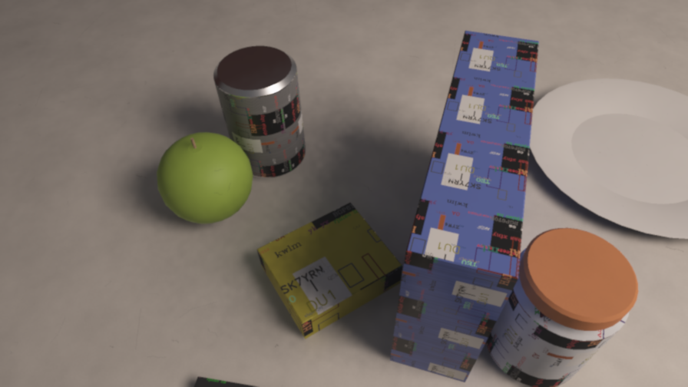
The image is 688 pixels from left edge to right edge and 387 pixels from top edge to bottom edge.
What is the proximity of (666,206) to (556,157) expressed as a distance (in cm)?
10.6

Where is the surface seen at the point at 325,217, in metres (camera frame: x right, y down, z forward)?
(-0.016, 0.021, 0.417)

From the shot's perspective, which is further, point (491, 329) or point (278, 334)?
point (278, 334)

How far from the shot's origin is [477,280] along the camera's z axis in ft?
0.817

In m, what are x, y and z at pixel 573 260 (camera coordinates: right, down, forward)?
(0.140, 0.041, 0.292)

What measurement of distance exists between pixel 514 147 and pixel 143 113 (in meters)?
0.430

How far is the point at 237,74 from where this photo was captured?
0.419 m

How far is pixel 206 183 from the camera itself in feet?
1.306

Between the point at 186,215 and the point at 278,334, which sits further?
the point at 186,215

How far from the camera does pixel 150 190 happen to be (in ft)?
1.574

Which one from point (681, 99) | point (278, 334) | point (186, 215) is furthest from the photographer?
point (681, 99)

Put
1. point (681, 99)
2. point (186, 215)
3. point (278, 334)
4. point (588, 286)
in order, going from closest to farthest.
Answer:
1. point (588, 286)
2. point (278, 334)
3. point (186, 215)
4. point (681, 99)

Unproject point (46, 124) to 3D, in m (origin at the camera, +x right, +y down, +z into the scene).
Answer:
(-0.339, -0.078, 0.546)

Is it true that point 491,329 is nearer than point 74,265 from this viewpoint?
Yes

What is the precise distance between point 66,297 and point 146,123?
0.219 meters

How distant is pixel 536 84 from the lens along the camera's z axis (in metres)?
0.576

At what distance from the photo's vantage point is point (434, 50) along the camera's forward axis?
0.626 metres

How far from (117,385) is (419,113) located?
395 mm

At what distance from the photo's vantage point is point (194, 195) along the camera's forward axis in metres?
0.399

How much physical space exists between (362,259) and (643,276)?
0.787 ft

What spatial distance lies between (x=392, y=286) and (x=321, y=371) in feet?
0.296

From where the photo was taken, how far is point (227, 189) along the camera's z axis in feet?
1.336

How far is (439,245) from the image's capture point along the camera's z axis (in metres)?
0.251
